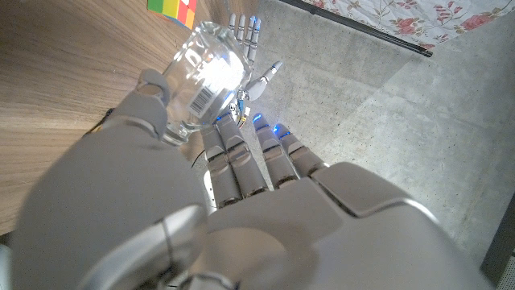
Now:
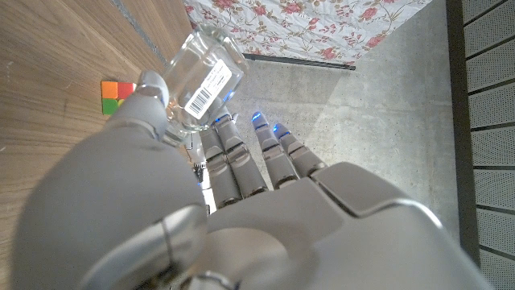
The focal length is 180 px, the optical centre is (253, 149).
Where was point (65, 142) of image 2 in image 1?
[106, 20]
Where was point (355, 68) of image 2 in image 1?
[431, 54]
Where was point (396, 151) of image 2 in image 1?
[441, 165]
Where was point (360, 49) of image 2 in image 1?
[450, 29]
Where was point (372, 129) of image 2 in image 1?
[422, 132]
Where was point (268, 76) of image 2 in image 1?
[323, 37]
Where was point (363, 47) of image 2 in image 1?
[455, 28]
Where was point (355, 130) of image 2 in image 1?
[401, 128]
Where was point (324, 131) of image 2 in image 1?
[366, 118]
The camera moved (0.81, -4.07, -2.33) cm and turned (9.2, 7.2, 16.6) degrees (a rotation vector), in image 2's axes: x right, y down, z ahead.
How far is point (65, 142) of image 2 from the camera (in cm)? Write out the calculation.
Match in image 1: (106, 20)
Lens distortion: small, but non-square pixels can throw off triangulation
Estimated depth ≈ 23.0 cm
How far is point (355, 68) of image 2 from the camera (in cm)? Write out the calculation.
Match in image 1: (431, 54)
Lens distortion: small, but non-square pixels can throw off triangulation
Estimated depth ≈ 107.8 cm
